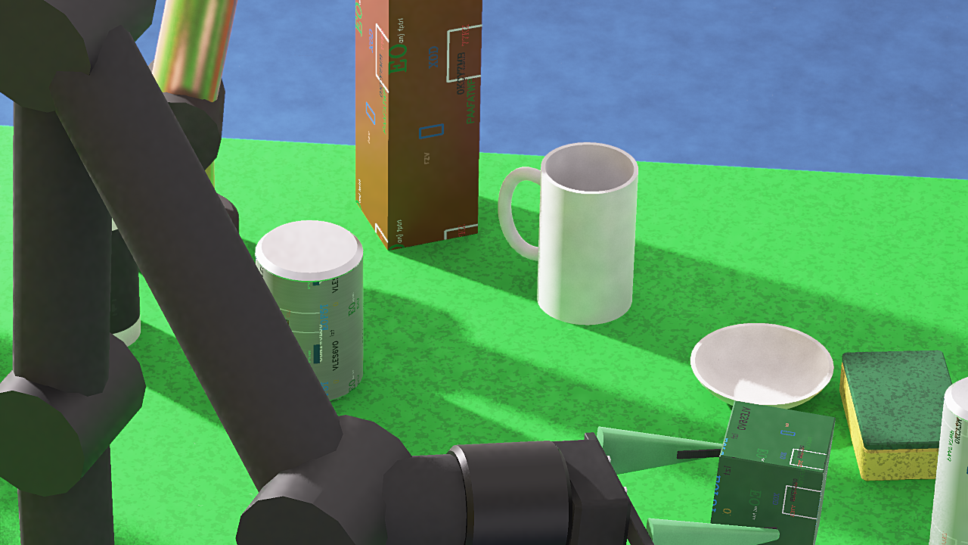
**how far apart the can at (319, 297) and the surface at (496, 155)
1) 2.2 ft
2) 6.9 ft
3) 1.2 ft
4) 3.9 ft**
3

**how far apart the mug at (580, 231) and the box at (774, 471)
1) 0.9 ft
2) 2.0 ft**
2

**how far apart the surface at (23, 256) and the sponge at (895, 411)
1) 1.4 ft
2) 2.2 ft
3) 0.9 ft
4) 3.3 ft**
2

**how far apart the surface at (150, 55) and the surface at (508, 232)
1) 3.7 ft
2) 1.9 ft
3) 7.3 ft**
3

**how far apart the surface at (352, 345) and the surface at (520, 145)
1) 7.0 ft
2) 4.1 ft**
1

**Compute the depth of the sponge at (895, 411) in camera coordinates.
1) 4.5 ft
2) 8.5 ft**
2

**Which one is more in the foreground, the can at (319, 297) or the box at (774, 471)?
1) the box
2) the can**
1

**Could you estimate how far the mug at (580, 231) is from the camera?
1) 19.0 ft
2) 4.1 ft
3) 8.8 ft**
3

